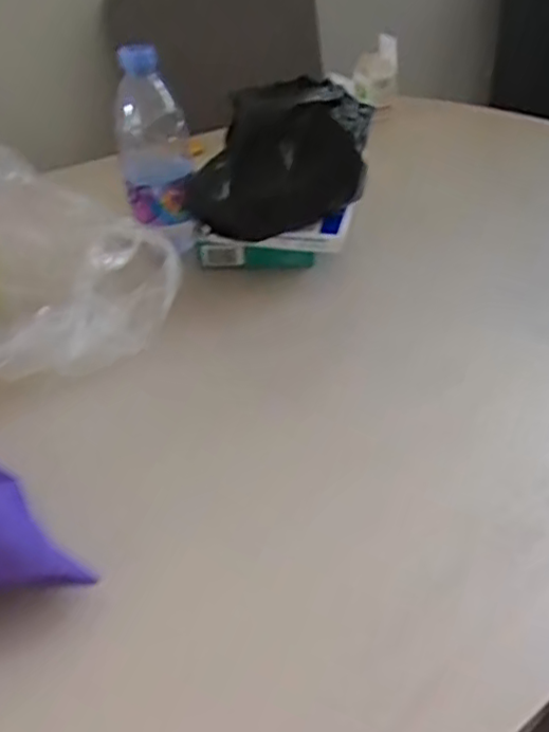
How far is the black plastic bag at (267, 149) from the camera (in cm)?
61.1
